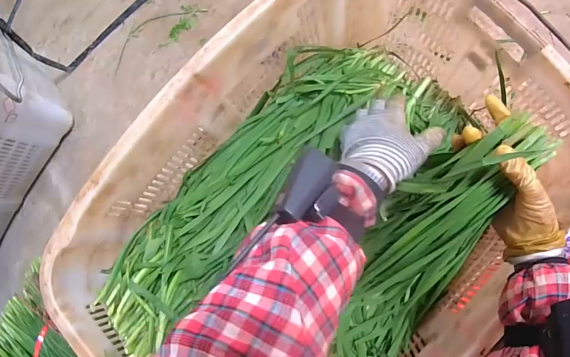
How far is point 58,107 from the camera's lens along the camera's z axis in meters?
0.750

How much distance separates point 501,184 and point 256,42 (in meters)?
0.328

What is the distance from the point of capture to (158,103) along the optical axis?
0.410 meters

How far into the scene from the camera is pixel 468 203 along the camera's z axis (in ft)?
1.074

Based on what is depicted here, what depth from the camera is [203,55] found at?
414mm

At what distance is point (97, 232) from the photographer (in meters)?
0.461

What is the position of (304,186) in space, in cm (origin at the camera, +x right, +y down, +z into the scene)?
(1.6, 0.7, 31.3)

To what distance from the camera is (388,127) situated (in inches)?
15.33

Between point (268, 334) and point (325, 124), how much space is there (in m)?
0.305

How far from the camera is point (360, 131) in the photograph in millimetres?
409

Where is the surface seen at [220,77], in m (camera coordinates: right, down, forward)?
(-0.084, -0.128, 0.459)

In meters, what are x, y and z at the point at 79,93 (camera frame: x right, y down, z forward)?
(-0.532, -0.236, 0.844)

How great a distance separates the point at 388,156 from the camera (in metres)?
0.368

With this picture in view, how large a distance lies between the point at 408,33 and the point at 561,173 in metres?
0.328

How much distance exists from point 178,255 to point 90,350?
168 mm

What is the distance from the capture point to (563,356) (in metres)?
0.200
